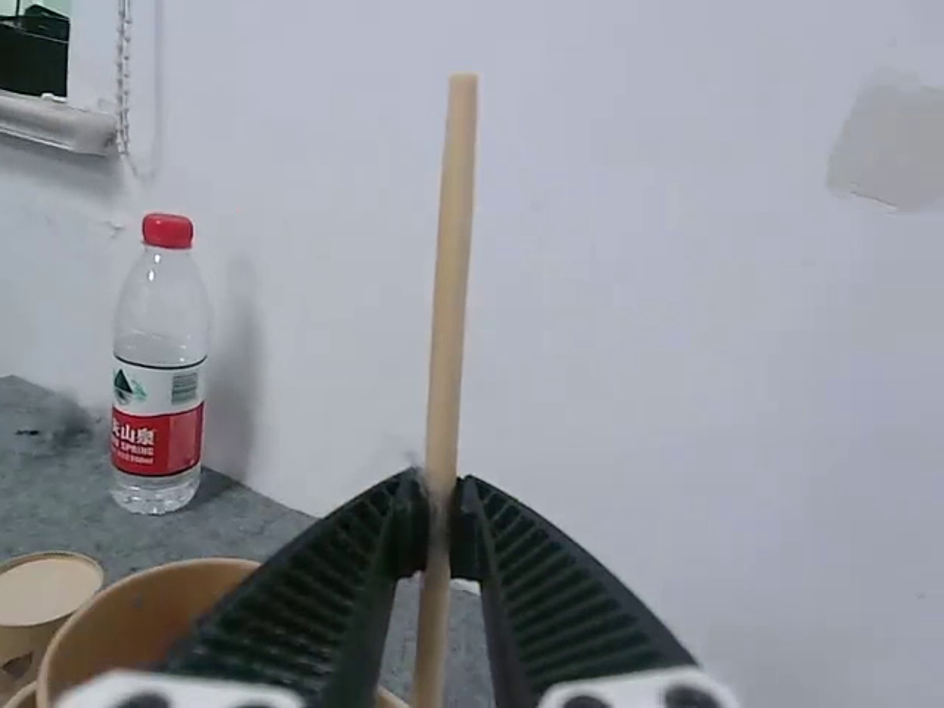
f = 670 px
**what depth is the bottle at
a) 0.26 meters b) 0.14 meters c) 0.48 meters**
c

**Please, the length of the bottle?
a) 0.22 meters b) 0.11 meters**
a

